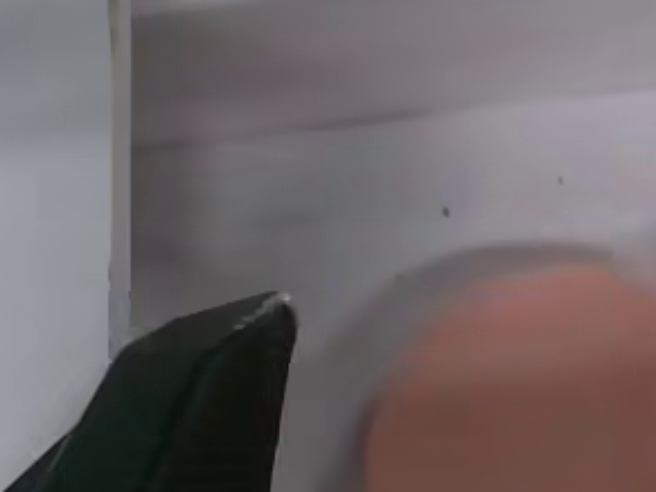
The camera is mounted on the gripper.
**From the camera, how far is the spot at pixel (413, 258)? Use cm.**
13.0 centimetres

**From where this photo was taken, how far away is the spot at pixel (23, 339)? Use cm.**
9.3 centimetres

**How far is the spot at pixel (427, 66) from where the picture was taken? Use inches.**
4.9 inches

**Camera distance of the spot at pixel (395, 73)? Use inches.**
5.0 inches

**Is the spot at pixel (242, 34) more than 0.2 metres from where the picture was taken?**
No

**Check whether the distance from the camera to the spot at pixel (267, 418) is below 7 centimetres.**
No

